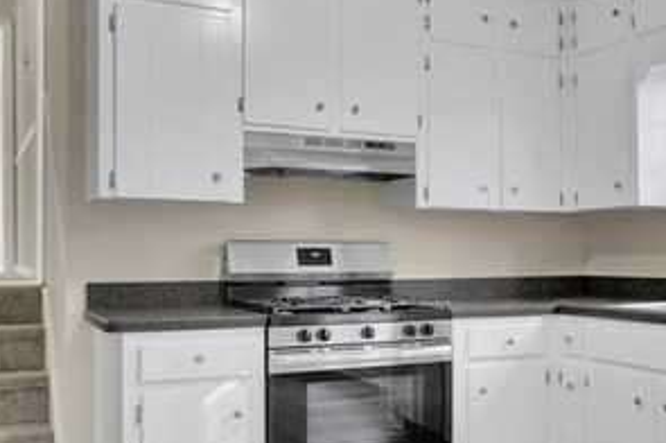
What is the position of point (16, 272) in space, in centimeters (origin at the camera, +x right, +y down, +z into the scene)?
(-218, 38, 654)

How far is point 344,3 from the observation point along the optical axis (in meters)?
3.95

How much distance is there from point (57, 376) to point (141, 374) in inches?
31.1

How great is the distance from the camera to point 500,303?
3.84m

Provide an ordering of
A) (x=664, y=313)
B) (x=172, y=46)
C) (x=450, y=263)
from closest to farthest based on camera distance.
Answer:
(x=664, y=313)
(x=172, y=46)
(x=450, y=263)

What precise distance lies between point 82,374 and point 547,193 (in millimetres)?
2325

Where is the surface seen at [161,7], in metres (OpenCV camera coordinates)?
(-0.66, -0.84, 3.66)

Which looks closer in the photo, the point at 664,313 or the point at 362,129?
the point at 664,313

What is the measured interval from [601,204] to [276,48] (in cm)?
168

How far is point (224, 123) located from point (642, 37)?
1901 mm

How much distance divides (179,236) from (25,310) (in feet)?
4.41

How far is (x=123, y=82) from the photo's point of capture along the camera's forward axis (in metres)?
3.59

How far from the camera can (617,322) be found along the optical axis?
3376 mm

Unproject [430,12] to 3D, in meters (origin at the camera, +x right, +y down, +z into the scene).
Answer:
(0.47, -0.98, 4.11)

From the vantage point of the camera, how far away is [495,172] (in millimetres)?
4194

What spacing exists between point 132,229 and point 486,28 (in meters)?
1.91

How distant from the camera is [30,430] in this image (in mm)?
3983

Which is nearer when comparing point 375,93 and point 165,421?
point 165,421

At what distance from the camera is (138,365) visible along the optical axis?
126 inches

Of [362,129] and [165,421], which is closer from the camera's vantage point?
[165,421]

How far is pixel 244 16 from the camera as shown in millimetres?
3785

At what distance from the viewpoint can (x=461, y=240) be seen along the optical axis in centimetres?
447

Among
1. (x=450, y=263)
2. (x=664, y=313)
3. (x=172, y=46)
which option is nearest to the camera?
(x=664, y=313)
